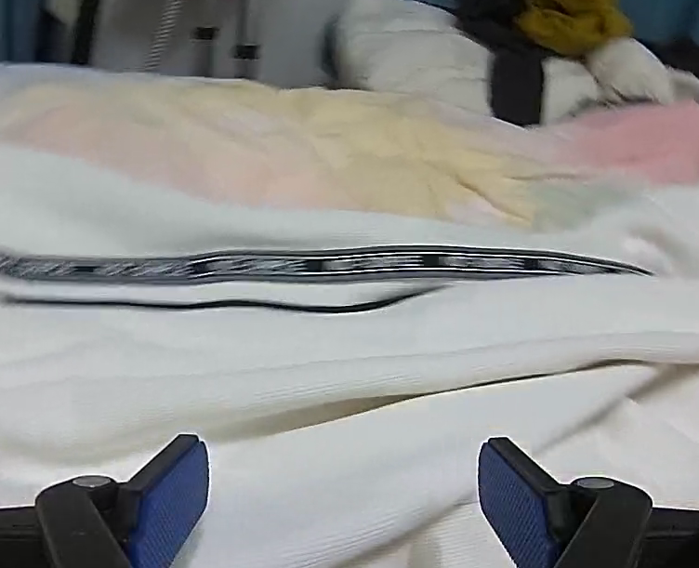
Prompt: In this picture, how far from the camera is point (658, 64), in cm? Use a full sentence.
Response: From where the picture was taken, point (658, 64) is about 116.6 centimeters away.

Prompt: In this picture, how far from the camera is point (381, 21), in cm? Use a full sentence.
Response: From where the picture was taken, point (381, 21) is about 131.8 centimeters away.

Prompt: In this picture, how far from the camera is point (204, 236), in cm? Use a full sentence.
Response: From where the picture was taken, point (204, 236) is about 28.1 centimeters away.

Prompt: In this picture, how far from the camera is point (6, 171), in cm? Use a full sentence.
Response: From where the picture was taken, point (6, 171) is about 28.6 centimeters away.

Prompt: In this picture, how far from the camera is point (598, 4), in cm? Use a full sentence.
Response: From where the picture was taken, point (598, 4) is about 125.4 centimeters away.

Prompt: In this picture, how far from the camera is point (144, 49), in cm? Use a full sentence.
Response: From where the picture was taken, point (144, 49) is about 165.8 centimeters away.

